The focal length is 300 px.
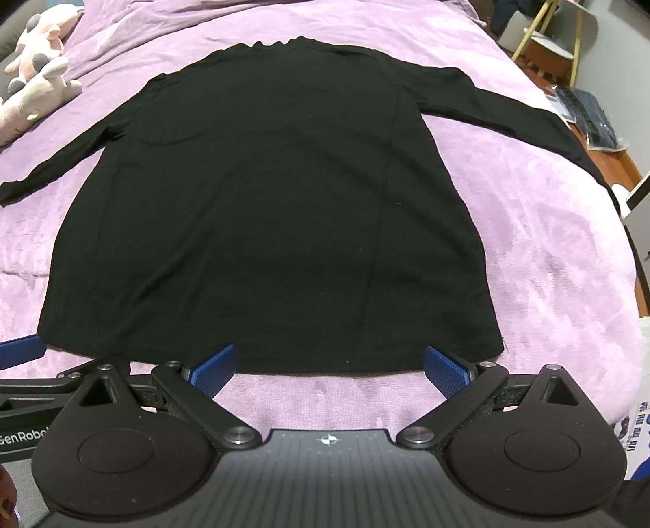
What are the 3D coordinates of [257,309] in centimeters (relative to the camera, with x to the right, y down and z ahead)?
(-5.5, 2.7, 23.0)

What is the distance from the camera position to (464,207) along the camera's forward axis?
0.799ft

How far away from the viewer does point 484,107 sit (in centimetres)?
32.4

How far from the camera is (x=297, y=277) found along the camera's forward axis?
237 millimetres

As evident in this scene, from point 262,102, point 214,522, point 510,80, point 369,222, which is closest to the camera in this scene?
point 214,522

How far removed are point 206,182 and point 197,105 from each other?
0.172 m

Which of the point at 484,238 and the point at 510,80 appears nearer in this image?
the point at 484,238

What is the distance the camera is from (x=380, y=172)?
270 millimetres

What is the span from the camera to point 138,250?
0.251 metres

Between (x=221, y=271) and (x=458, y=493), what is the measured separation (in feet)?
0.772

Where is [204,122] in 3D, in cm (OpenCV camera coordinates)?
(-15.9, -19.5, 32.8)

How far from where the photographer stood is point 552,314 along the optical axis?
0.217m

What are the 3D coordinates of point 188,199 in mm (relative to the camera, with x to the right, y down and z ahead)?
(-140, -76, 273)

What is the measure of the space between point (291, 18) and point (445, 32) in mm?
355

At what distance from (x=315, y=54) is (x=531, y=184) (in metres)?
0.380

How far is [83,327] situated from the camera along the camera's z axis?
0.736 ft

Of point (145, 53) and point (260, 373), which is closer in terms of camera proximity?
point (260, 373)

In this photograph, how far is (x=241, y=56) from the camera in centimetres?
41.0

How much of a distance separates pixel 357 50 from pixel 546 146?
1.067ft

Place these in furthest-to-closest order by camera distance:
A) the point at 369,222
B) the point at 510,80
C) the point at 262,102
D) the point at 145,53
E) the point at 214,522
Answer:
the point at 145,53, the point at 510,80, the point at 262,102, the point at 369,222, the point at 214,522

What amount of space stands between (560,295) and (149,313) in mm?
375

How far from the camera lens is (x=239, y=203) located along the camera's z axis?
0.265 meters

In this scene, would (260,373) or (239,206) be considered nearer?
(260,373)
